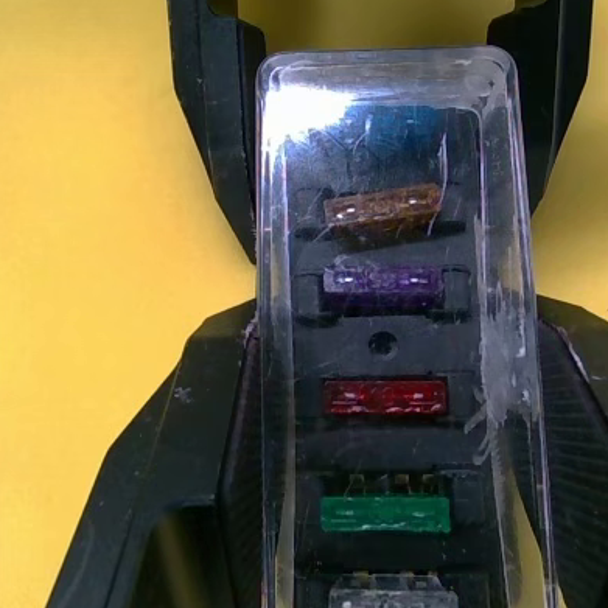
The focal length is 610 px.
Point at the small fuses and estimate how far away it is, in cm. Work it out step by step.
Pixel: (384, 398)
Edge pixels: (324, 397), (447, 397)
Apparent span = 447 - 324 = 123 px
True span ≈ 1.7 cm
Depth = focal length * true span / apparent span = 610 * 1.7 / 123 = 8.4 cm
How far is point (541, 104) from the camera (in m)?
0.109
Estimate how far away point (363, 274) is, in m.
0.088
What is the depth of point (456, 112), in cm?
9.1
